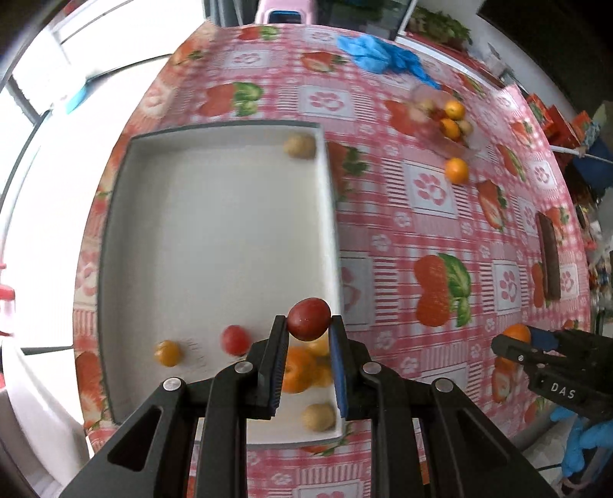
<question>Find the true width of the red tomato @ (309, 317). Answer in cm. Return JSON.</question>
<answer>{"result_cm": 2.2}</answer>
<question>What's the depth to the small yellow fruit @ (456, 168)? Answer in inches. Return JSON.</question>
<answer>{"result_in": 9.7}</answer>
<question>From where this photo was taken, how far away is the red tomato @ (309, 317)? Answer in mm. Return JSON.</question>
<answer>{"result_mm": 115}</answer>
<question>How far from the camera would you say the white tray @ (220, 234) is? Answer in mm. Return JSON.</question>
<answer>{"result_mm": 211}</answer>
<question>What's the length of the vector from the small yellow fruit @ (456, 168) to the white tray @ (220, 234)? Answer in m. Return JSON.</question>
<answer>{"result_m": 0.291}</answer>
